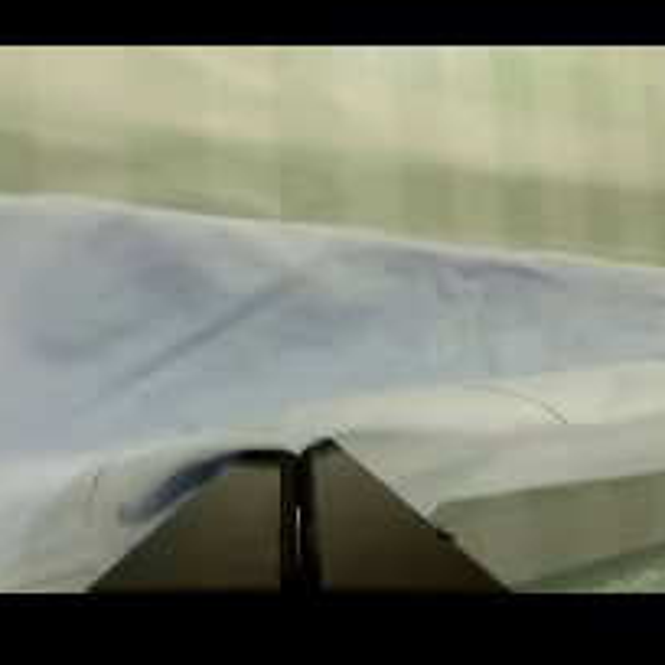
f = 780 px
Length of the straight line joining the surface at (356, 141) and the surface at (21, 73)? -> 17.1 centimetres
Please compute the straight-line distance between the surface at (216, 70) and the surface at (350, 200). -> 9.3 centimetres
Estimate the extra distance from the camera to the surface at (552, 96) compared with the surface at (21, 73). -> 19.1 centimetres
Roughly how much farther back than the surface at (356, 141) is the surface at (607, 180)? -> 11.8 centimetres
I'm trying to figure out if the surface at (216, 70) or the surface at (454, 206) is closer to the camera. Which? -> The surface at (216, 70)
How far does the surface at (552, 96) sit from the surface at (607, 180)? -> 7.0 centimetres
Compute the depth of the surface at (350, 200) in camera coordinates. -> 40.8 centimetres
